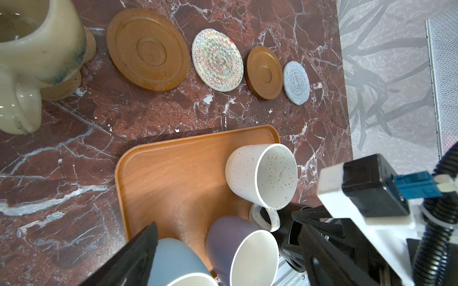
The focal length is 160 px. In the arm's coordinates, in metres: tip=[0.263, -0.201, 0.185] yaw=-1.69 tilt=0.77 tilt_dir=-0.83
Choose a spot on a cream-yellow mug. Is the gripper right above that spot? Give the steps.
Cream-yellow mug: at (42, 30)
Spot straight below the gripper: (163, 188)
Error right in the image ≈ -0.106 m
Error up in the image ≈ 0.128 m
Image right, in the arm's axes = (cos(yaw), sin(yaw)) = (cos(-1.69), sin(-1.69)) = (-0.119, -0.993)
Image up, in the arm's axes = (-sin(yaw), cos(yaw)) = (0.993, -0.119)
Move = error right * image right + error up * image up = -0.106 * (-0.119, -0.993) + 0.128 * (0.993, -0.119) = (0.140, 0.090) m
Target = tip + move = (0.263, -0.201) + (0.140, 0.090) = (0.403, -0.111) m
Length of the move = sqrt(0.140^2 + 0.090^2) = 0.166 m
Lined up (within 0.02 m)? 0.166 >= 0.02, so no
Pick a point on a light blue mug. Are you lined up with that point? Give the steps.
Light blue mug: at (179, 268)
Spot straight below the gripper: (163, 188)
Error right in the image ≈ -0.003 m
Error up in the image ≈ -0.058 m
Image right, in the arm's axes = (cos(yaw), sin(yaw)) = (cos(-1.69), sin(-1.69)) = (-0.119, -0.993)
Image up, in the arm's axes = (-sin(yaw), cos(yaw)) = (0.993, -0.119)
Move = error right * image right + error up * image up = -0.003 * (-0.119, -0.993) + (-0.058) * (0.993, -0.119) = (-0.057, 0.010) m
Target = tip + move = (0.263, -0.201) + (-0.057, 0.010) = (0.206, -0.191) m
Length of the move = sqrt((-0.057)^2 + 0.010^2) = 0.058 m
Lined up (within 0.02 m)? 0.058 >= 0.02, so no
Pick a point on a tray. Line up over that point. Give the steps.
Tray: at (174, 191)
Spot straight below the gripper: (163, 188)
Error right in the image ≈ 0.015 m
Error up in the image ≈ -0.004 m
Image right, in the arm's axes = (cos(yaw), sin(yaw)) = (cos(-1.69), sin(-1.69)) = (-0.119, -0.993)
Image up, in the arm's axes = (-sin(yaw), cos(yaw)) = (0.993, -0.119)
Move = error right * image right + error up * image up = 0.015 * (-0.119, -0.993) + (-0.004) * (0.993, -0.119) = (-0.006, -0.014) m
Target = tip + move = (0.263, -0.201) + (-0.006, -0.014) = (0.257, -0.215) m
Length of the move = sqrt((-0.006)^2 + (-0.014)^2) = 0.015 m
Lined up before moving (within 0.02 m)? 0.015 < 0.02, so yes
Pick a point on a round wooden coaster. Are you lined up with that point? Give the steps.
Round wooden coaster: at (148, 52)
Spot straight below the gripper: (163, 188)
Error right in the image ≈ -0.028 m
Error up in the image ≈ 0.186 m
Image right, in the arm's axes = (cos(yaw), sin(yaw)) = (cos(-1.69), sin(-1.69)) = (-0.119, -0.993)
Image up, in the arm's axes = (-sin(yaw), cos(yaw)) = (0.993, -0.119)
Move = error right * image right + error up * image up = -0.028 * (-0.119, -0.993) + 0.186 * (0.993, -0.119) = (0.188, 0.006) m
Target = tip + move = (0.263, -0.201) + (0.188, 0.006) = (0.451, -0.195) m
Length of the move = sqrt(0.188^2 + 0.006^2) = 0.188 m
Lined up (within 0.02 m)? 0.188 >= 0.02, so no
